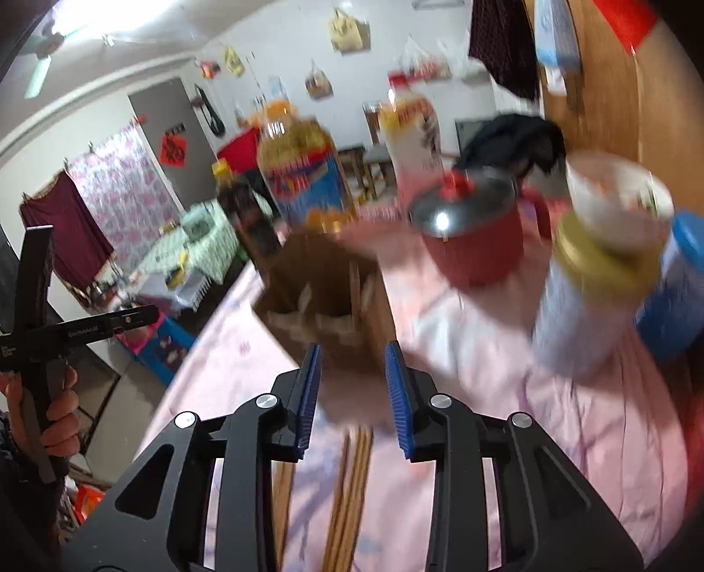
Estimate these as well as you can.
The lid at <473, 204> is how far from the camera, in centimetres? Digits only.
31

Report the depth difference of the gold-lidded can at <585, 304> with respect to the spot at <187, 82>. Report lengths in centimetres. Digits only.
-182

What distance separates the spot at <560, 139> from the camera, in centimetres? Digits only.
63

